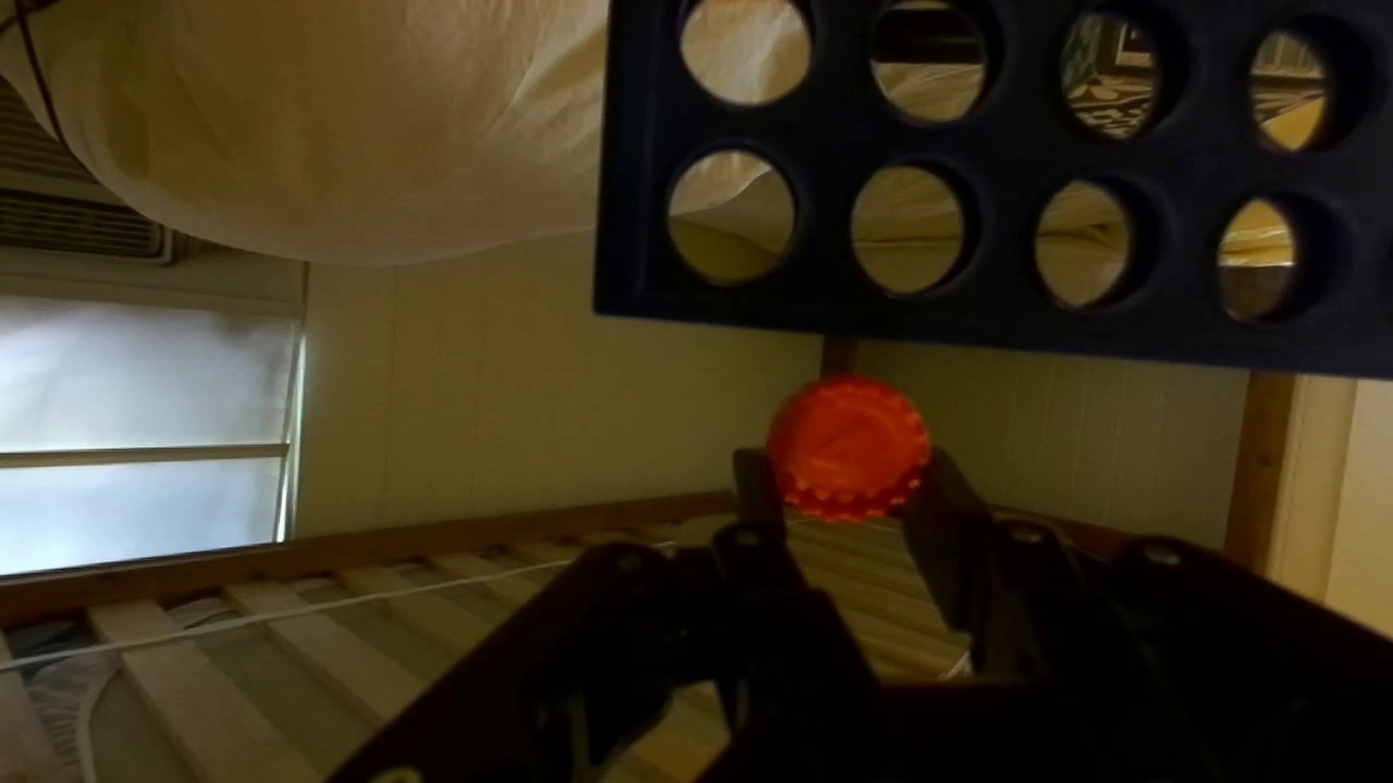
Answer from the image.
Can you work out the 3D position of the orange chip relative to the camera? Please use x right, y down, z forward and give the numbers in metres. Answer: (0.030, 0.009, 0.160)
